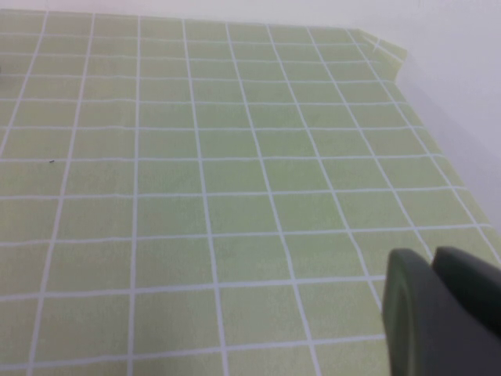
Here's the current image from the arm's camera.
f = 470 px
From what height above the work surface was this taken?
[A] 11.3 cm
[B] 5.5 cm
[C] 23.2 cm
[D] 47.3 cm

C

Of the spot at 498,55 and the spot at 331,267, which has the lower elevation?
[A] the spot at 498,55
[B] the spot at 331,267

B

